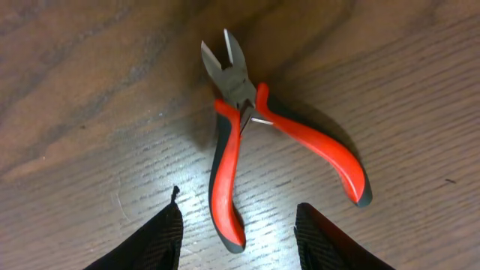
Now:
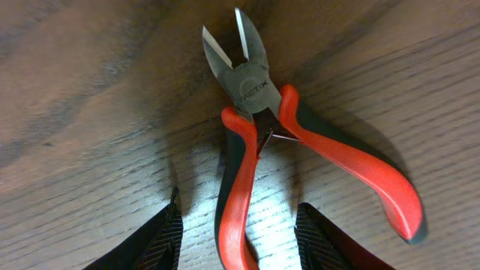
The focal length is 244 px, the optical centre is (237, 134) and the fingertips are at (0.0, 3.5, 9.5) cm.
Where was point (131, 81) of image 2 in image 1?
[149, 80]
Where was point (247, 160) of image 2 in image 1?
[232, 139]
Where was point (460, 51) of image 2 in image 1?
[385, 60]
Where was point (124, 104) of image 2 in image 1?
[144, 97]
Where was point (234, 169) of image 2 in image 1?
[222, 146]
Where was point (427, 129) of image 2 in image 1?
[368, 118]
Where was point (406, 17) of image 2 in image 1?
[345, 36]
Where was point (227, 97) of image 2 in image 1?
[218, 91]
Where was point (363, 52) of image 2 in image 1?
[316, 60]
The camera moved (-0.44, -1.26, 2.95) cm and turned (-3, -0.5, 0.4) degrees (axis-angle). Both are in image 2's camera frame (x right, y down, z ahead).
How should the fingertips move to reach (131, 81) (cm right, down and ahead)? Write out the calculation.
In image 1: (149, 80)
Lens distortion: small
Corrected for the turn = (149, 80) rotated by (3, 0.5, -0.4) degrees = (150, 67)
Shift in x = 150 - 131 = 19 px
Pixels from centre = 150 - 237 = -87 px
Depth = (focal length · move right - pixels from centre · move ahead) / shift = (244 · (-0.44) - (-87) · 2.95) / 19 = (-107.36 - (-256.65)) / 19 = 149.29 / 19 = 7.9 cm
Right of the camera = (x - centre x) · depth / focal length = (131 - 237) · 7.9 / 244 = -3.4 cm
Down from the camera = (y - centre y) · depth / focal length = (81 - 134) · 7.9 / 244 = -1.7 cm
From the fingertips = (right, down, depth) - fingertips = (-3.4, -1.7, 7.9) - (0.0, 3.5, 9.5) = (-3.4, -5.2, -1.6) cm
If I closed now, would that point be between the fingertips? no
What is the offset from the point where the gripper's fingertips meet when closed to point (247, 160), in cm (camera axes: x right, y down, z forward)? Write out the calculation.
In image 1: (232, 139)
Lens distortion: small
Corrected for the turn = (232, 139) rotated by (3, 0.5, -0.4) degrees = (234, 126)
Shift in y = 126 - 160 = -34 px
Pixels from centre = 126 - 134 = -8 px
Depth = (focal length · move down - pixels from centre · move ahead) / shift = (244 · (-1.26) - (-8) · 2.95) / (-34) = (-307.44 - (-23.6)) / (-34) = -283.84 / (-34) = 8.3 cm
Right of the camera = (x - centre x) · depth / focal length = (247 - 237) · 8.3 / 244 = 0.3 cm
Down from the camera = (y - centre y) · depth / focal length = (160 - 134) · 8.3 / 244 = 0.9 cm
From the fingertips = (right, down, depth) - fingertips = (0.3, 0.9, 8.3) - (0.0, 3.5, 9.5) = (0.3, -2.6, -1.2) cm
If I closed now, would that point be between the fingertips? no
